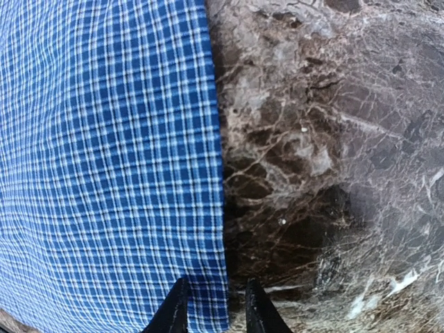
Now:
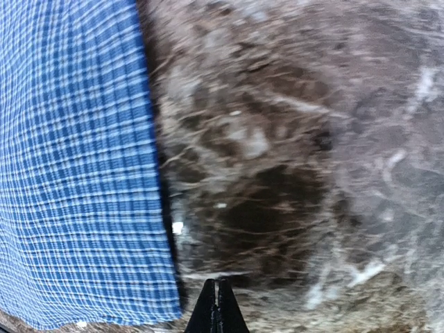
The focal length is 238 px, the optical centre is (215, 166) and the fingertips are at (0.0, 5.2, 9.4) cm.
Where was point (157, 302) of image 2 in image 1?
[206, 320]
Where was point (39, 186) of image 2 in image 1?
[77, 197]
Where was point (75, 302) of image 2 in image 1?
[110, 318]
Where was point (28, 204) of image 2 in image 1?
[61, 215]
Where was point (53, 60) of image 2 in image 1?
[97, 57]
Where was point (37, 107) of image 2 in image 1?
[76, 109]
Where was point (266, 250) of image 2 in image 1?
[320, 264]
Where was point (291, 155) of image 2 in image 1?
[351, 173]
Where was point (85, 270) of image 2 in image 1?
[126, 287]
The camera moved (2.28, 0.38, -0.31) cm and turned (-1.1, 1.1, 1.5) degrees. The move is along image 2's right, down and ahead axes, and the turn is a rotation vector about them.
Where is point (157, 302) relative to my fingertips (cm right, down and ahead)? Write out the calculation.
In image 1: (206, 320)
Lens distortion: too large to triangulate
Depth by eye: about 9.9 cm
Right of the camera: about -2.8 cm
Down from the camera: about 6.5 cm
Offset = (right, down, depth) - fingertips = (-2.8, 6.5, 9.9) - (0.0, 5.2, 9.4) = (-2.8, 1.3, 0.5) cm
Between the fingers? maybe
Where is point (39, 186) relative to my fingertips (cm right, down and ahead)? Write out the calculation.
In image 1: (77, 197)
Lens distortion: too large to triangulate
Depth by eye: about 9.5 cm
Right of the camera: about -8.7 cm
Down from the camera: about 1.0 cm
Offset = (right, down, depth) - fingertips = (-8.7, 1.0, 9.5) - (0.0, 5.2, 9.4) = (-8.7, -4.2, 0.1) cm
Between the fingers? no
